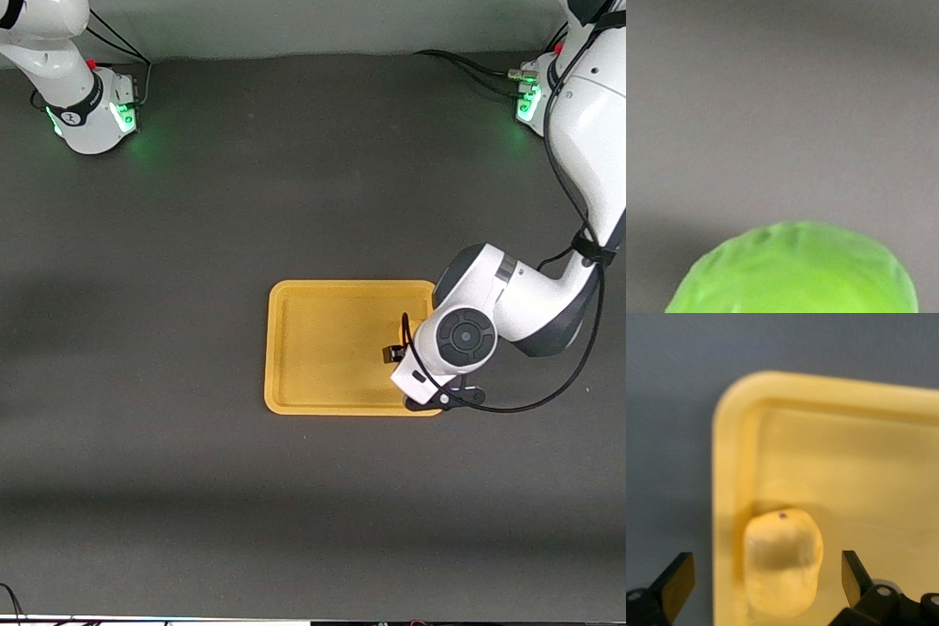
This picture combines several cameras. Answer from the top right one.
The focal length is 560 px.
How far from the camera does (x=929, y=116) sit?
0.35m

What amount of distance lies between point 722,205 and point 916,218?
122 millimetres

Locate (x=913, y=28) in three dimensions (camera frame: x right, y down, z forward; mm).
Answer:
(81, -79, 346)

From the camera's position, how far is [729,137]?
0.35 metres

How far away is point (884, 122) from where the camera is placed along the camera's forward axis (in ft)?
1.14

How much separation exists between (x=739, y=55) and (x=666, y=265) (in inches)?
5.52

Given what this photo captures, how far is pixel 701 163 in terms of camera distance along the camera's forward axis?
0.35 m

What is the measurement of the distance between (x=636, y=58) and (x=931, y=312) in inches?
9.62

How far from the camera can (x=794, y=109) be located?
1.152 feet

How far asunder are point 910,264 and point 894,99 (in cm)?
10.4

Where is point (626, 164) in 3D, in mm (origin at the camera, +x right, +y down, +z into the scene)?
(-97, 5, 358)

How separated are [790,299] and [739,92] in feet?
0.82

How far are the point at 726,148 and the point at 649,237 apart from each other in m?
0.07

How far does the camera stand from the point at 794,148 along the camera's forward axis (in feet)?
1.15

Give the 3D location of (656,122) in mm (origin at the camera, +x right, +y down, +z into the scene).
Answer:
(-78, -21, 357)

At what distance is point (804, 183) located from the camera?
0.35 metres

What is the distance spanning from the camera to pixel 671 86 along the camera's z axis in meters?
0.36

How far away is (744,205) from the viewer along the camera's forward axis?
354 millimetres
